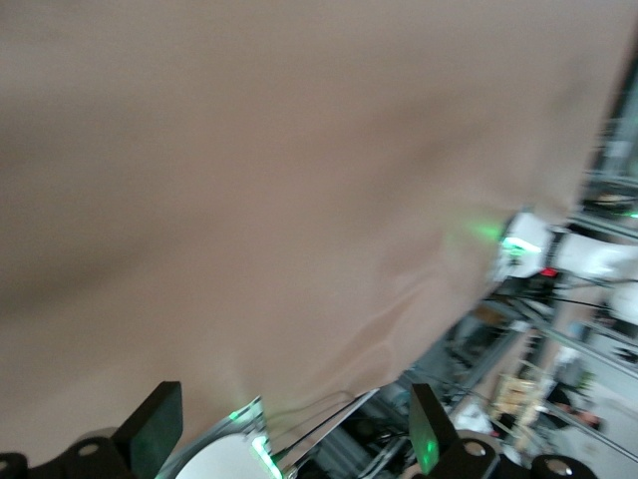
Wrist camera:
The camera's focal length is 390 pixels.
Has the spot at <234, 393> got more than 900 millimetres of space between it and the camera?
no
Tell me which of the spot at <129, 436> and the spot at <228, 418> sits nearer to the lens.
the spot at <129, 436>
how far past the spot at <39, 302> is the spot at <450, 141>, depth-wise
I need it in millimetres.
409 millimetres
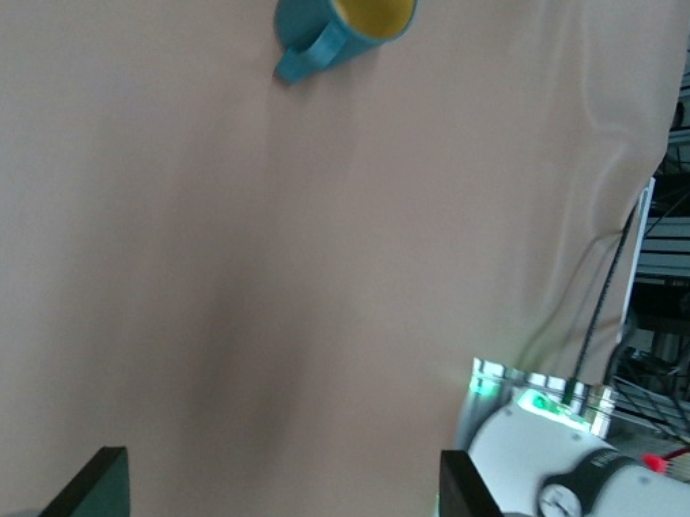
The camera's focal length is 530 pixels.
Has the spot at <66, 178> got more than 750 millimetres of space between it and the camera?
no
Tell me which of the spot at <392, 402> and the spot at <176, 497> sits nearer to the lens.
the spot at <176, 497>
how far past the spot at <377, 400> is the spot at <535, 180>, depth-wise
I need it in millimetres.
102 millimetres
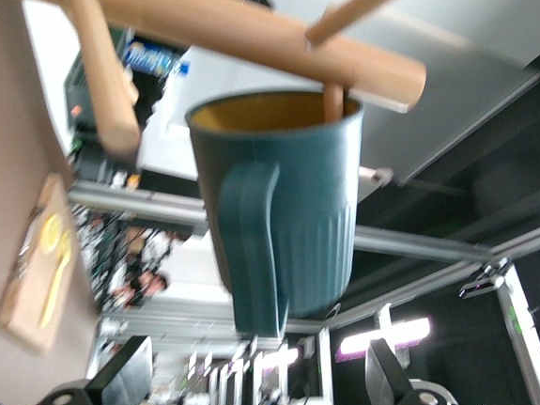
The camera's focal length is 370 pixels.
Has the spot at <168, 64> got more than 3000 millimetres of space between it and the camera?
no
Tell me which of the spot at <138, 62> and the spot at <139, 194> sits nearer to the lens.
the spot at <139, 194>
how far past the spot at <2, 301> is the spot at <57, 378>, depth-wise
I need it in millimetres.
484 millimetres
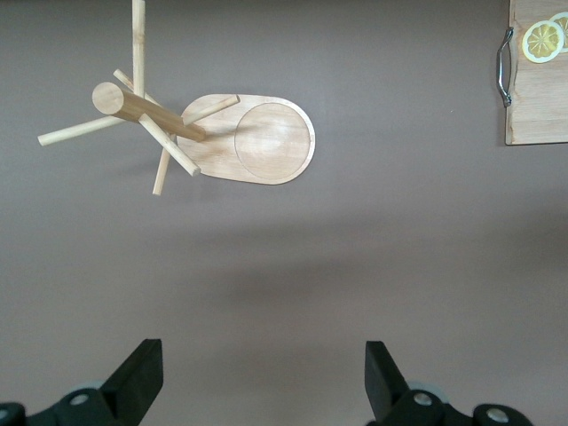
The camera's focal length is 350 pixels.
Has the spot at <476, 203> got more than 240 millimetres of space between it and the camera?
yes
